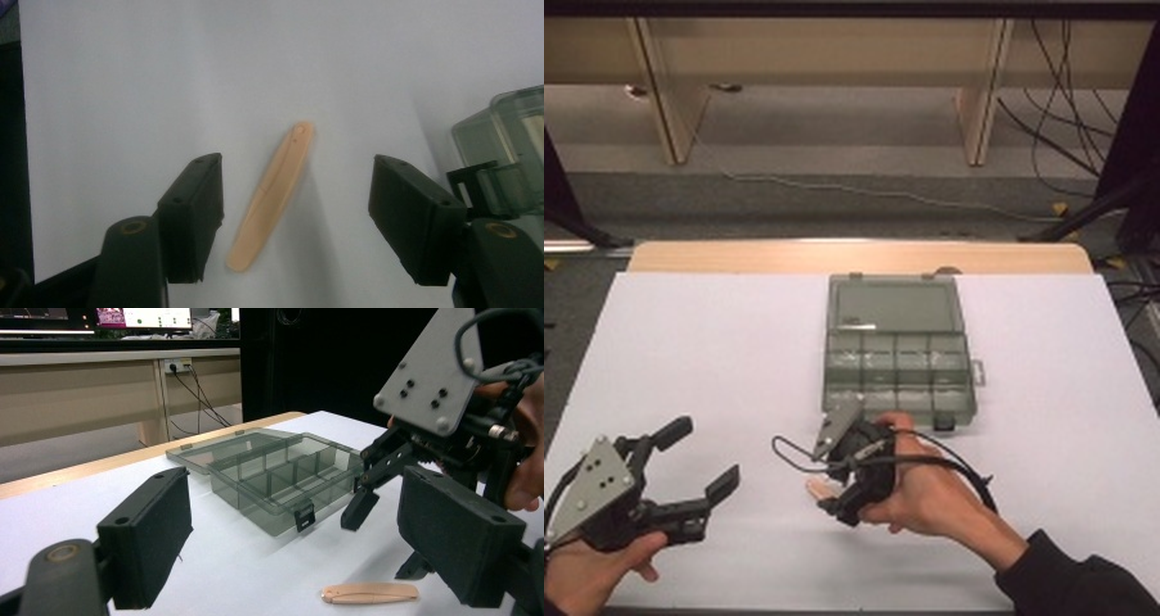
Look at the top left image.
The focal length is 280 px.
Q1. From the camera's point of view, is the spot at (182,181) or the box seen at (507,154) farther away?
A1. box seen at (507,154)

Q2. From the camera's point of view, is the spot at (528,262) or the stick seen at (272,194) farther away?
A2. stick seen at (272,194)

Q3. From the camera's point of view, is the spot at (402,100) or the spot at (387,216) farther away?
A3. spot at (402,100)

